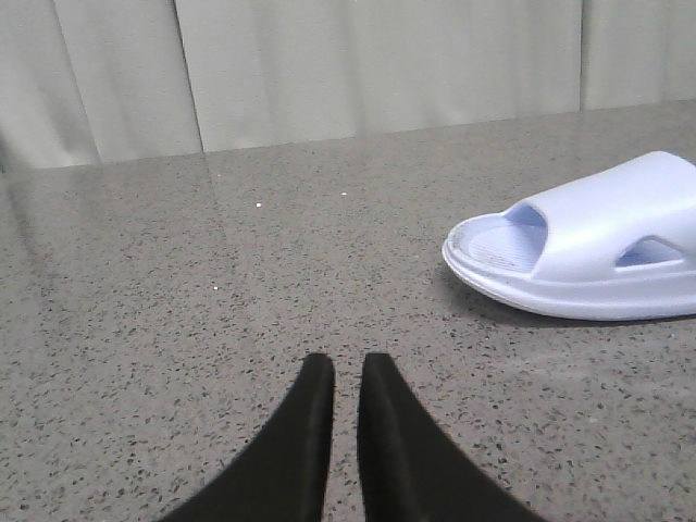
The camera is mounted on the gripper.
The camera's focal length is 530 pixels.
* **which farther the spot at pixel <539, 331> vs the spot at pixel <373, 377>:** spot at pixel <539, 331>
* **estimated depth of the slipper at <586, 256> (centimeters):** 24
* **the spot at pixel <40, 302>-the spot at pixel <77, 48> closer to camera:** spot at pixel <40, 302>
